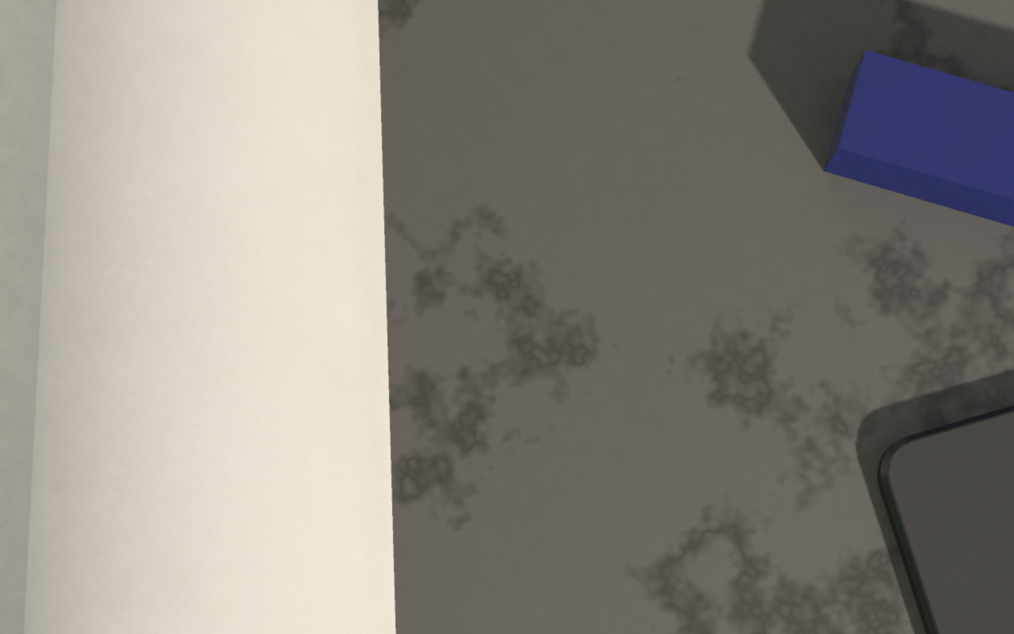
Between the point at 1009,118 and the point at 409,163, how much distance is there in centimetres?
16.5

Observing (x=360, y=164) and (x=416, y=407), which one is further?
(x=416, y=407)

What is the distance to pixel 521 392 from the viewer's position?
595mm

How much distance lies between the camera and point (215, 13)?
13.09 inches

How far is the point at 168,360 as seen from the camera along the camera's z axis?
30.3cm

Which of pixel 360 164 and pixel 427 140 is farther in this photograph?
pixel 427 140

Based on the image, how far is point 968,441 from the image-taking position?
586 millimetres

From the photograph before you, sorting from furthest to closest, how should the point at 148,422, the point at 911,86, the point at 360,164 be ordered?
the point at 911,86
the point at 360,164
the point at 148,422

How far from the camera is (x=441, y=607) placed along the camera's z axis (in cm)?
58.4

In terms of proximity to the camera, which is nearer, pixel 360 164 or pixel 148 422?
pixel 148 422

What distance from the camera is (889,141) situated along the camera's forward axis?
0.585 metres

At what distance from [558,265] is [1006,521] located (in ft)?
0.459

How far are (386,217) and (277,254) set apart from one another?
0.286 meters

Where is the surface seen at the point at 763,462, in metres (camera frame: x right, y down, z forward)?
(0.070, 0.040, 0.593)

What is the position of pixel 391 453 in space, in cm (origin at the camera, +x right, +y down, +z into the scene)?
(-3.2, 3.7, 59.2)

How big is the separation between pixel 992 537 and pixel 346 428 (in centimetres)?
30.8

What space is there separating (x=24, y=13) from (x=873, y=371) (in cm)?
32.4

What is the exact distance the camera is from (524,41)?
61.4cm

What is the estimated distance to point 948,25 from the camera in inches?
24.29

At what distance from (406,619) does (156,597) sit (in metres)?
0.300

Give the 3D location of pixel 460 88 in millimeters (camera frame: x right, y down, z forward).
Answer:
(-13, -65, 611)

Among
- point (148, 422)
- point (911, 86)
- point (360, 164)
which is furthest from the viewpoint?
point (911, 86)

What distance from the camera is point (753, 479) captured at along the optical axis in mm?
592
